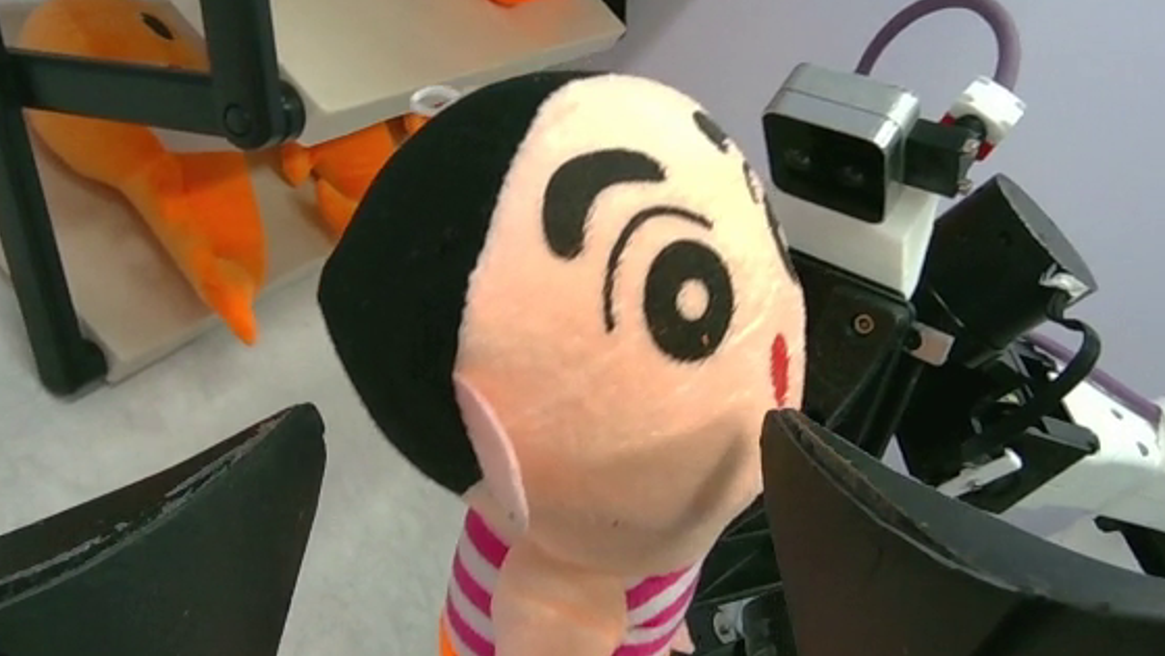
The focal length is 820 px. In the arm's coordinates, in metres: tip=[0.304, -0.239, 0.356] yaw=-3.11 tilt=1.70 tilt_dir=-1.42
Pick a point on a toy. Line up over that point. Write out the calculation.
Toy: at (560, 296)
Going straight down, the gripper lands at: (544, 421)
Error right in the image ≈ -0.016 m
Error up in the image ≈ 0.003 m
Image right, in the arm's axes = (cos(yaw), sin(yaw)) = (cos(-3.11), sin(-3.11)) = (-1.000, -0.032)
Image up, in the arm's axes = (-sin(yaw), cos(yaw)) = (0.032, -1.000)
Move = error right × image right + error up × image up = -0.016 × (-1.000, -0.032) + 0.003 × (0.032, -1.000) = (0.016, -0.002) m
Goal = tip + move = (0.304, -0.239) + (0.016, -0.002) = (0.320, -0.241) m
Length of the move = √(0.016² + (-0.002)²) = 0.016 m
Lined up already (within 0.02 m)? 0.016 < 0.02, so yes
